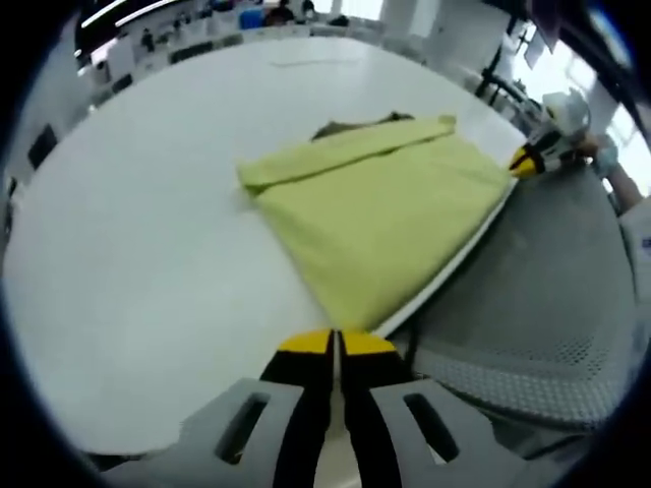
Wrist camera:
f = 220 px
The template at x=351, y=126 is farther from the camera than pixel x=345, y=275 by 114 millimeters.
The z-distance from the camera to pixel x=489, y=137 is 371 millimeters.
The white table at x=153, y=234 appears at a camera distance of 154 millimeters.
